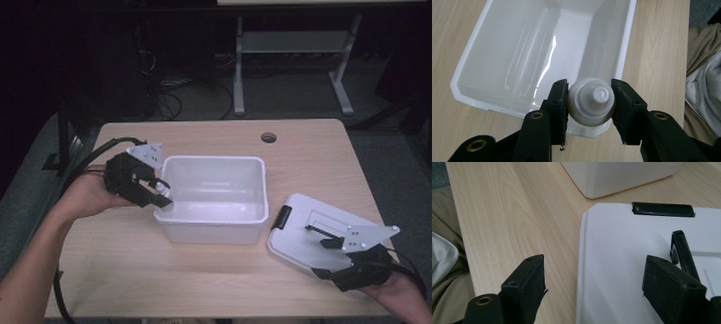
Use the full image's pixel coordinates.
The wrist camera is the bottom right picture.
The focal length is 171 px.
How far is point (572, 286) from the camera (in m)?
0.17
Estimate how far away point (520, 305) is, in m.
0.07
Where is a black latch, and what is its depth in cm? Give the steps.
Pixel: (662, 209)
Endpoints: (632, 208), (693, 211)
Size in pixels = sqrt((693 - 632)^2 + (211 - 208)^2) = 61 px
Physical size: about 6.7 cm
Depth = focal length * physical size / size in pixels = 171 * 6.7 / 61 = 18.8 cm
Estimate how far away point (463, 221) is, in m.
0.21
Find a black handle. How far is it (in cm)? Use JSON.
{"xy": [682, 253], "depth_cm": 11.9}
